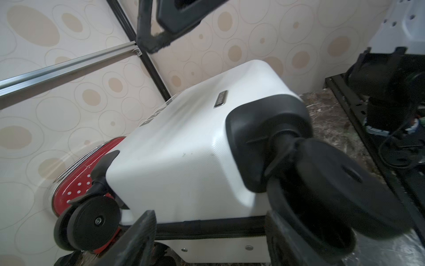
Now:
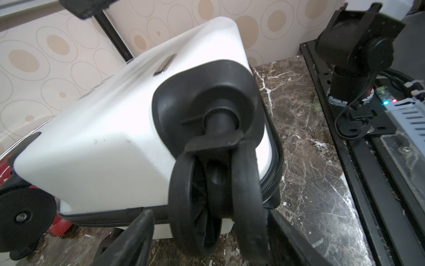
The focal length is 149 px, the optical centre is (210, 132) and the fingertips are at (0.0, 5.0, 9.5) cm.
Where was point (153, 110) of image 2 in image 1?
[227, 132]
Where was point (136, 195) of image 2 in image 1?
[198, 206]
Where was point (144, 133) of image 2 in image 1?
[222, 149]
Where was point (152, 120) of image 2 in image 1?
[227, 139]
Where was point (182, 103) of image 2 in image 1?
[251, 127]
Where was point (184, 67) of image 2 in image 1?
[246, 100]
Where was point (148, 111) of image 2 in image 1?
[223, 133]
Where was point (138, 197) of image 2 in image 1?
[199, 209]
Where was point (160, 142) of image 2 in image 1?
[232, 157]
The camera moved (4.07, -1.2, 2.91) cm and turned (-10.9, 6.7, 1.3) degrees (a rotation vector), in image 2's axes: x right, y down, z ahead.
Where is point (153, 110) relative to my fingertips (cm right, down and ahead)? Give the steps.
Match in image 1: (227, 132)
Lens distortion: small
Without the rotation = (227, 132) rotated by (10.9, -6.7, -1.3) degrees = (209, 103)
Shift in x = 209 - 153 = 56 px
Pixels from centre = 209 - 210 = -1 px
Depth = (focal length × move right - pixels from centre × move ahead) / shift = (149 × 4.07 - (-1) × 2.91) / 56 = (606.43 - (-2.91)) / 56 = 609.34 / 56 = 10.9 cm
Right of the camera = (x - centre x) × depth / focal length = (153 - 210) × 10.9 / 149 = -4.2 cm
Down from the camera = (y - centre y) × depth / focal length = (110 - 132) × 10.9 / 149 = -1.6 cm
Offset = (right, down, depth) - fingertips = (-4.2, -1.6, 10.9) - (0.0, 5.0, 9.5) = (-4.2, -6.6, 1.4) cm
Between the fingers? no
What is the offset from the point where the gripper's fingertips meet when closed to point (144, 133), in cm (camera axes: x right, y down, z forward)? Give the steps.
Match in image 1: (222, 149)
Lens distortion: small
Without the rotation = (222, 149) rotated by (10.9, -6.7, -1.3) degrees = (205, 120)
Shift in x = 205 - 144 = 61 px
Pixels from centre = 205 - 210 = -5 px
Depth = (focal length × move right - pixels from centre × move ahead) / shift = (149 × 4.07 - (-5) × 2.91) / 61 = (606.43 - (-14.55)) / 61 = 620.98 / 61 = 10.2 cm
Right of the camera = (x - centre x) × depth / focal length = (144 - 210) × 10.2 / 149 = -4.5 cm
Down from the camera = (y - centre y) × depth / focal length = (133 - 132) × 10.2 / 149 = 0.1 cm
Offset = (right, down, depth) - fingertips = (-4.5, 0.1, 10.2) - (0.0, 5.0, 9.5) = (-4.5, -4.9, 0.7) cm
Between the fingers? no
